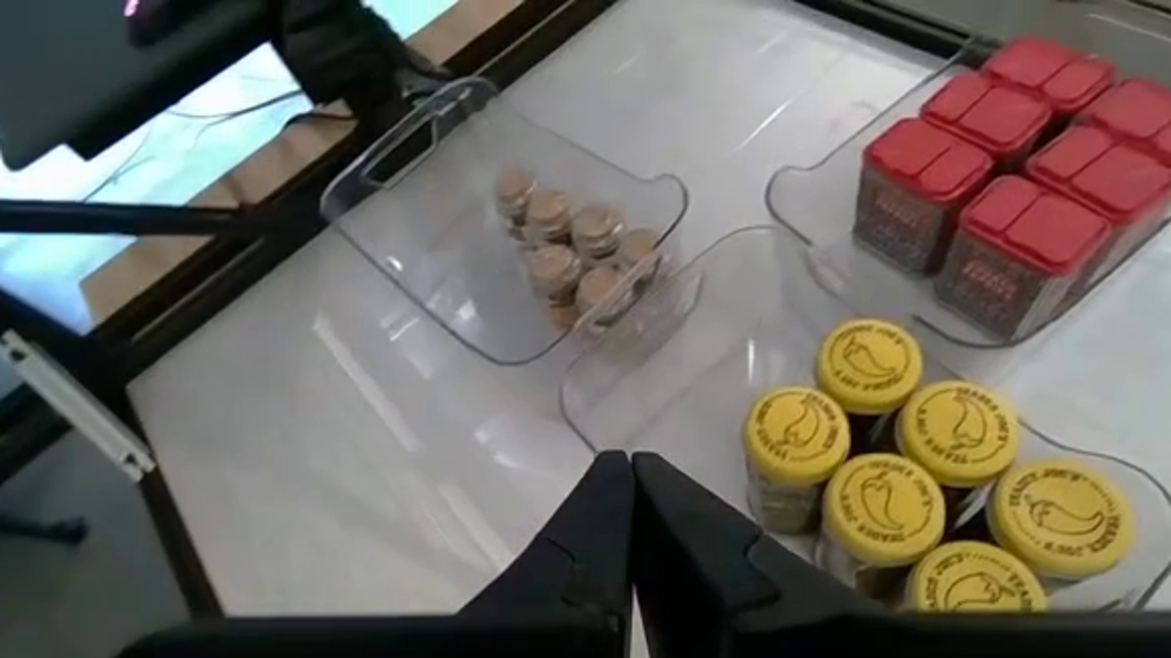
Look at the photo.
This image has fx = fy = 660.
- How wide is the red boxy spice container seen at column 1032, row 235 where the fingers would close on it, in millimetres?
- 74 millimetres
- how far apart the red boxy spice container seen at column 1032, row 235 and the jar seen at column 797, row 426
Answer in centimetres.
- 19 centimetres
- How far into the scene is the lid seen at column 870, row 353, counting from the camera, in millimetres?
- 324 millimetres
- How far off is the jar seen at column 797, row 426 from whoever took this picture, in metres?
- 0.32 metres
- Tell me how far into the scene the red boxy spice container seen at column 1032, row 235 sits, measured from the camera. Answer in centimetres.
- 36 centimetres
